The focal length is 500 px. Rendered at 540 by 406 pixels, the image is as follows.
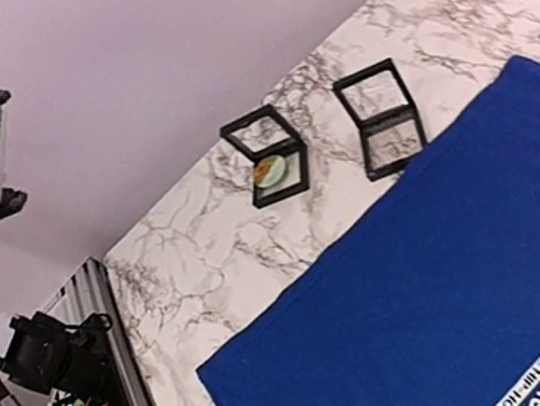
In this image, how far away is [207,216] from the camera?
623 mm

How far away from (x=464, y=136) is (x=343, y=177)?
13.5 cm

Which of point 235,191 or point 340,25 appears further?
point 340,25

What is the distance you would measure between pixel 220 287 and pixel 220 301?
0.019 metres

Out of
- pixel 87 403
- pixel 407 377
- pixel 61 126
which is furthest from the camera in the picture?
pixel 61 126

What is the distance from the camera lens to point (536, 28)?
484 millimetres

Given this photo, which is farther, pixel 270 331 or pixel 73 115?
pixel 73 115

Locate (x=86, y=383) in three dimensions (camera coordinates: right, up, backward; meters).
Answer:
(-0.220, -0.215, -0.549)

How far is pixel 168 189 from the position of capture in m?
0.701

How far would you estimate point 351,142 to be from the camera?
552 mm

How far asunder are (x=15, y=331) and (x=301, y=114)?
1.403 ft

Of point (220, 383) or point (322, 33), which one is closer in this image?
point (220, 383)

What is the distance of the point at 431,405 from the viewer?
0.350 metres

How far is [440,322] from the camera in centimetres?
38.3

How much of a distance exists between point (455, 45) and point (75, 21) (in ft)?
1.514

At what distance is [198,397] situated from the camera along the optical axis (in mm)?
478

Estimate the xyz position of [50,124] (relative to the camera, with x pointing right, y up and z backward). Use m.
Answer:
(-0.292, 0.104, -0.624)

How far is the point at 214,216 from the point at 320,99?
0.196 metres

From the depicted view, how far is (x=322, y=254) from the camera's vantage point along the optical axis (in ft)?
1.589

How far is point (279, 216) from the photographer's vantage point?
55.3 cm

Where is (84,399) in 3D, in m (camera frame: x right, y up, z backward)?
(-0.227, -0.239, -0.556)

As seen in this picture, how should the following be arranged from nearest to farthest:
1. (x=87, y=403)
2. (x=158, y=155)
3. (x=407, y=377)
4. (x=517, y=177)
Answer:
(x=407, y=377) < (x=517, y=177) < (x=87, y=403) < (x=158, y=155)

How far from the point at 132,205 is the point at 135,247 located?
0.300 ft
